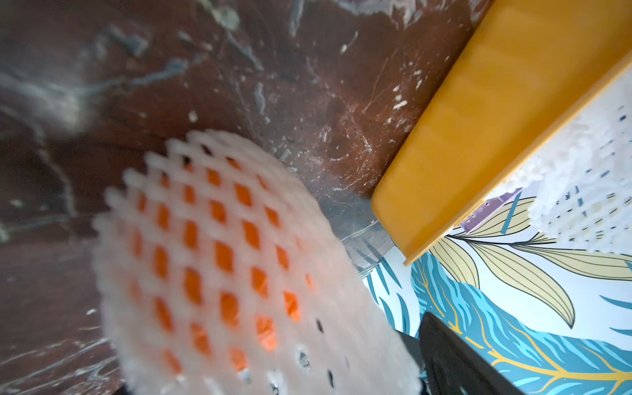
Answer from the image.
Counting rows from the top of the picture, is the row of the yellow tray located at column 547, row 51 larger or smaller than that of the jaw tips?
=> smaller
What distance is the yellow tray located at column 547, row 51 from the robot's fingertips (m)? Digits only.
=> 0.153
